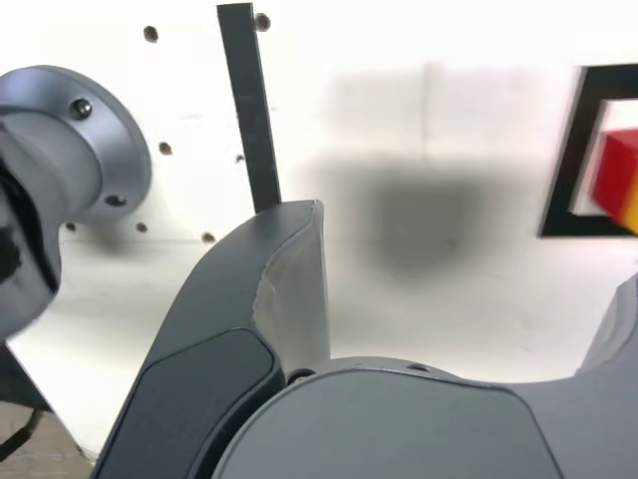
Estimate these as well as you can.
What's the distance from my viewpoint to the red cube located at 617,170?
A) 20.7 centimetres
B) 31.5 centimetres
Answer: A
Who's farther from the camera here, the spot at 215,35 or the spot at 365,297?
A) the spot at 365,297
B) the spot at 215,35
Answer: A
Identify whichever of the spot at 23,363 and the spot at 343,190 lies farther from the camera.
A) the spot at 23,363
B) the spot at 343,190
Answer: A
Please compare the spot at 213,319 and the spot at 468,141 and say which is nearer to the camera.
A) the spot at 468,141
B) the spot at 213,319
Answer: B
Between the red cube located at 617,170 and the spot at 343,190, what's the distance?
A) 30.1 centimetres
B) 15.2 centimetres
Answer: B
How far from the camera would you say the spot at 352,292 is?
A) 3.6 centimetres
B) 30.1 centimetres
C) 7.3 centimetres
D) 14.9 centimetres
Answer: B
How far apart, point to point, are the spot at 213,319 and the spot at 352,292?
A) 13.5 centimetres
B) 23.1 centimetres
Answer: B
